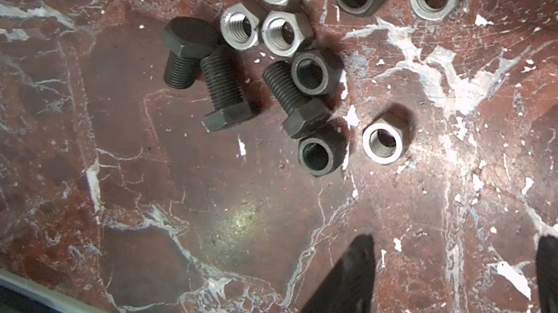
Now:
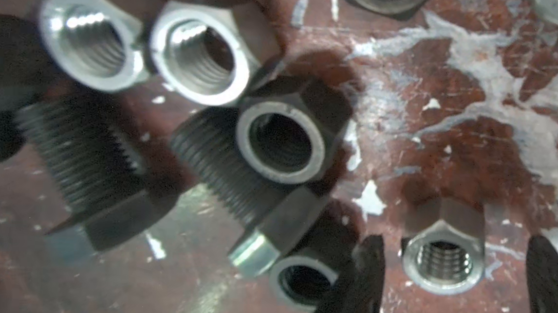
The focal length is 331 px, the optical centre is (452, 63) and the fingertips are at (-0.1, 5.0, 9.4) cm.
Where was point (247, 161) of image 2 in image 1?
[294, 82]
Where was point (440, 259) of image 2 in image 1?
[384, 147]
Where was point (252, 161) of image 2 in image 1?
[296, 82]
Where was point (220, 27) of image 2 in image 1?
[290, 21]
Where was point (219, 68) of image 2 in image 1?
[286, 42]
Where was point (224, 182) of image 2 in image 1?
[283, 93]
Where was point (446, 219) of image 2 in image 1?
[384, 119]
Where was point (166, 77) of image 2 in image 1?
[265, 43]
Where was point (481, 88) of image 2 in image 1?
[402, 53]
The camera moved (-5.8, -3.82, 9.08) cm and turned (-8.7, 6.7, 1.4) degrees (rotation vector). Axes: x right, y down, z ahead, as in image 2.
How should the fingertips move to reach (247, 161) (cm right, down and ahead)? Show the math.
Match in image 1: (294, 82)
Lens distortion: small
Corrected for the turn = (294, 82) rotated by (8.7, -6.7, -1.4) degrees = (243, 36)
Parallax in y = 36 - 161 = -125 px
Pixels from centre = 36 - 63 = -27 px
Depth = (focal length * move down - pixels from centre * move ahead) / parallax = (331 * (-3.82) - (-27) * 9.08) / (-125) = (-1264.42 - (-245.16)) / (-125) = -1019.26 / (-125) = 8.2 cm
Right of the camera = (x - centre x) * depth / focal length = (247 - 452) * 8.2 / 331 = -5.1 cm
Down from the camera = (y - centre y) * depth / focal length = (161 - 63) * 8.2 / 331 = 2.4 cm
From the fingertips = (right, down, depth) - fingertips = (-5.1, 2.4, 8.2) - (-0.1, 5.0, 9.4) = (-5.0, -2.6, -1.2) cm
Is that point where the fingertips would close? no
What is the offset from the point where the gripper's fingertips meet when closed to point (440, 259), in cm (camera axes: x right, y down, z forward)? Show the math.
Match in image 1: (384, 147)
Lens distortion: small
Corrected for the turn = (384, 147) rotated by (8.7, -6.7, -1.4) degrees = (346, 99)
Parallax in y = 99 - 259 = -160 px
Pixels from centre = 99 - 63 = 36 px
Depth = (focal length * move down - pixels from centre * move ahead) / parallax = (331 * (-3.82) - 36 * 9.08) / (-160) = (-1264.42 - 326.88) / (-160) = -1591.3 / (-160) = 9.9 cm
Right of the camera ~ -0.4 cm
Down from the camera ~ 5.5 cm
From the fingertips = (right, down, depth) - fingertips = (-0.4, 5.5, 9.9) - (-0.1, 5.0, 9.4) = (-0.3, 0.5, 0.5) cm
Is that point where the fingertips would close? yes
